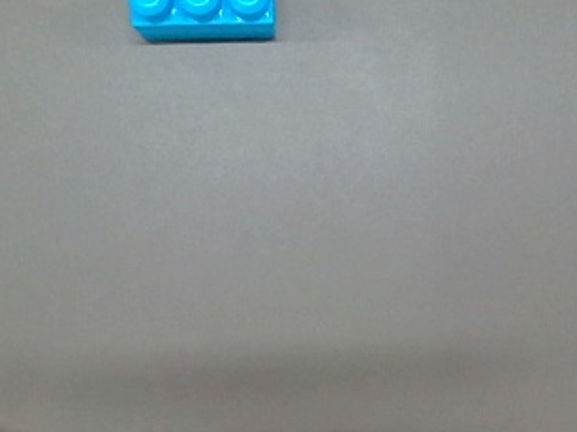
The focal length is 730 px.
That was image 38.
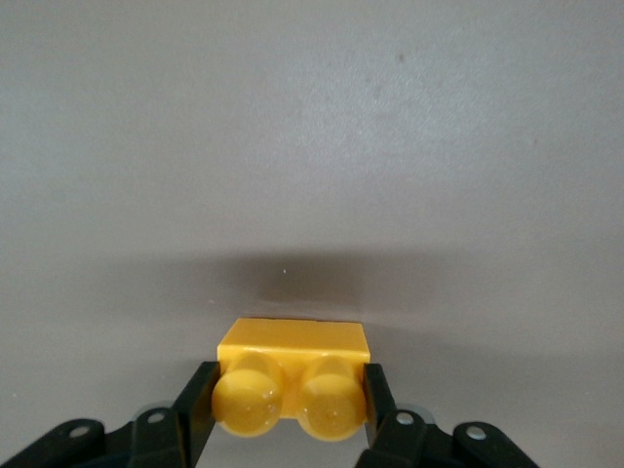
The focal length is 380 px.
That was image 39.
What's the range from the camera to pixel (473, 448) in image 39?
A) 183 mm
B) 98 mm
B
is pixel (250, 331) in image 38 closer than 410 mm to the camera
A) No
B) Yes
A
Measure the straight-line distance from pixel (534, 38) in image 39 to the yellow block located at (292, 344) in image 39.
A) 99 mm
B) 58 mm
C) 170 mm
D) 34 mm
C
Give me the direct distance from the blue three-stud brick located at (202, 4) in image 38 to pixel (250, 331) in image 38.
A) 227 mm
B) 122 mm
A
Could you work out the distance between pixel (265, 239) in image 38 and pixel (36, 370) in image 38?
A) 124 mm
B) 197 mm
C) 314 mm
B
